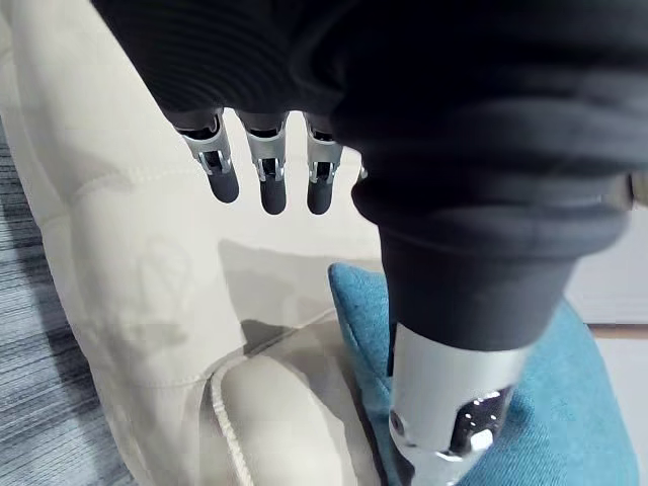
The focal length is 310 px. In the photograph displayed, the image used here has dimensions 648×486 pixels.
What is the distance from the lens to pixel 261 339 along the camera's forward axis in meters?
0.289

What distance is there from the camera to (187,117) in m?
0.103

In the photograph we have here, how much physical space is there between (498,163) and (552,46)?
0.015 m

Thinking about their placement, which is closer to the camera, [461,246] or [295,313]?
[461,246]

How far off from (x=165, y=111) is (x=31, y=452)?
2.118ft

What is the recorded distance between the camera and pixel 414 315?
65 mm

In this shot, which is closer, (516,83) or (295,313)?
(516,83)

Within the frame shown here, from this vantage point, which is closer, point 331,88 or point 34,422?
point 331,88

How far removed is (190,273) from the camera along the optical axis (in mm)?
266

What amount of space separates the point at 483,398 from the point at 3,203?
684 millimetres

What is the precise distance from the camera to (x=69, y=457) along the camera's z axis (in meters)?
0.488

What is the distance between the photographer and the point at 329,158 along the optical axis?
0.509 feet

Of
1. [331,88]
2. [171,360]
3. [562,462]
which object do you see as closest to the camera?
[331,88]

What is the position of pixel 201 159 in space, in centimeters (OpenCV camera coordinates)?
(-6.0, -4.2, 14.1)

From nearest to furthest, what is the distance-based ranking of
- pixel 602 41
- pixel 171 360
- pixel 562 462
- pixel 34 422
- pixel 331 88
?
pixel 602 41
pixel 331 88
pixel 562 462
pixel 171 360
pixel 34 422

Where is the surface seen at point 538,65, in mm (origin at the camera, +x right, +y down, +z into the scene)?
(26, -24, 39)

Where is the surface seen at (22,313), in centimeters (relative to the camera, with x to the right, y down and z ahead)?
(-47.8, 9.5, 46.9)

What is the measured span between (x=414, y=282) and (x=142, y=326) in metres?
0.268

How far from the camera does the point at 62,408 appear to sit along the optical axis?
0.490m

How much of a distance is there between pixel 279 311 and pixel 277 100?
0.816 ft

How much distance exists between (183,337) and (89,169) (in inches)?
6.48

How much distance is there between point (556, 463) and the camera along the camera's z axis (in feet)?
0.494

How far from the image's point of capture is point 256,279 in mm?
292
